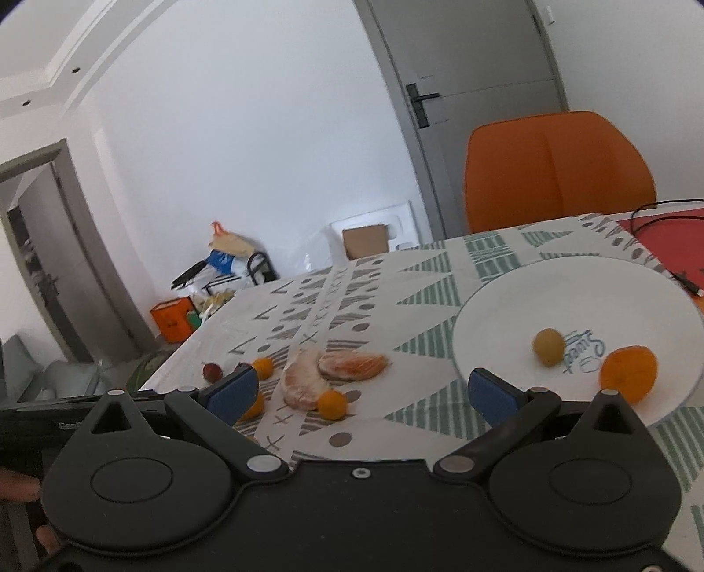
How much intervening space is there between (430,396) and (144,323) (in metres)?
2.781

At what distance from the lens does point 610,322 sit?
217 mm

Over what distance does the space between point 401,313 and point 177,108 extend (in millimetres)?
2082

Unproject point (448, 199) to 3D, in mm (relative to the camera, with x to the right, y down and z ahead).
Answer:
(441, -467, 1590)

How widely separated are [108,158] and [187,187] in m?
0.903

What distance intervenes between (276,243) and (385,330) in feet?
5.639

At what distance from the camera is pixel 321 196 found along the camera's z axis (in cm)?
173.5

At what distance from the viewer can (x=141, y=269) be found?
89.47 inches

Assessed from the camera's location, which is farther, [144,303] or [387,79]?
[144,303]

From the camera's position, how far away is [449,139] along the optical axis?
1444 millimetres

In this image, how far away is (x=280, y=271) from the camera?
6.611 feet

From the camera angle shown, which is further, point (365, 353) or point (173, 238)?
point (173, 238)

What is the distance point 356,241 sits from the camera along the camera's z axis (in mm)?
1763

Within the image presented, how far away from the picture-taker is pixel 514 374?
22.0 centimetres

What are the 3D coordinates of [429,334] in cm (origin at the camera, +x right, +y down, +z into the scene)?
(6.5, 4.1, 30.8)

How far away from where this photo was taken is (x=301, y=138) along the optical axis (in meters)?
1.594

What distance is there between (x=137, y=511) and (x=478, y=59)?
1.745 m

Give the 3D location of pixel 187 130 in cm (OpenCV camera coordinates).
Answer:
(-108.5, -100.1, 166.0)

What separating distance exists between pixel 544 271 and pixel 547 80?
153.7 cm

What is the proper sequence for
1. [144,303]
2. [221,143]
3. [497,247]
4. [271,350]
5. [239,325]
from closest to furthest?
[271,350] < [497,247] < [239,325] < [221,143] < [144,303]

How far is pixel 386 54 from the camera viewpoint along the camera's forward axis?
128.9cm

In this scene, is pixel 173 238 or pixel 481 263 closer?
pixel 481 263

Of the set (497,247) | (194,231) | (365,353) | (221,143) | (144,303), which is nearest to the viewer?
(365,353)
